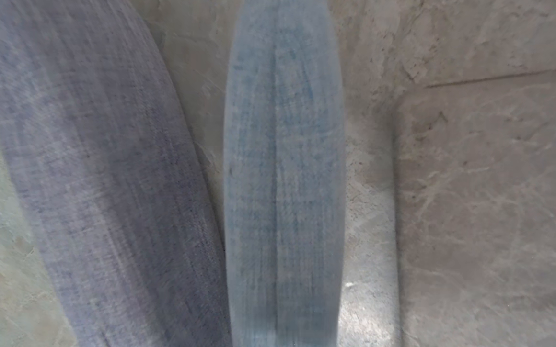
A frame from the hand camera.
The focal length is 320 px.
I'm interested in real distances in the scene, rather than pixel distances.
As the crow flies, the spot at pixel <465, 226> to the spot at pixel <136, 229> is 9.5 cm.
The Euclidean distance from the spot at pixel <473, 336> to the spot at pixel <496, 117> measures 6.6 cm.
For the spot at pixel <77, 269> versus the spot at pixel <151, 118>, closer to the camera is the spot at pixel <77, 269>.
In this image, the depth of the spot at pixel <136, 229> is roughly 9.3 cm.
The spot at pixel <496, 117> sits 8.2 cm from the camera.
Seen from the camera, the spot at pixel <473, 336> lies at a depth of 9.8 cm.
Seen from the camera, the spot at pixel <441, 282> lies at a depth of 9.7 cm.
